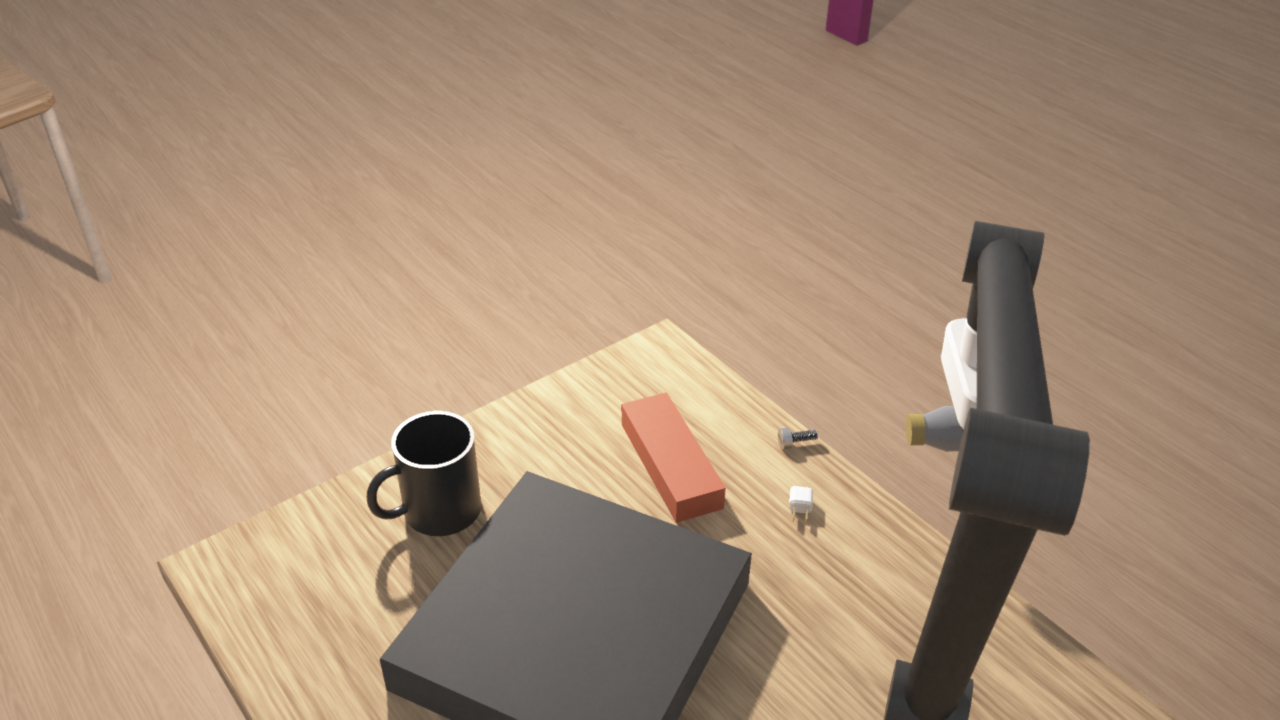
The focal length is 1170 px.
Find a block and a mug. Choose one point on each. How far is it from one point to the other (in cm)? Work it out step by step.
Block: pixel (672, 457), depth ~ 120.9 cm
Mug: pixel (435, 487), depth ~ 112.1 cm
Offset across the image ~ 23.0 cm
Depth offset = 120.9 - 112.1 = 8.8 cm
Distance = sqrt(offset across the image**2 + depth offset**2) = sqrt(23.0**2 + 8.8**2) = 24.6 cm
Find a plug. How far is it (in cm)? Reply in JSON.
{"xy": [801, 500], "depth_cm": 118.2}
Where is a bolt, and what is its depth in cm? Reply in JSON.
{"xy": [794, 437], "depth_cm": 125.8}
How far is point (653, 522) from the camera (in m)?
1.12
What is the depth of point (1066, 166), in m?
3.08
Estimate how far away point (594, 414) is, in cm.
130.4
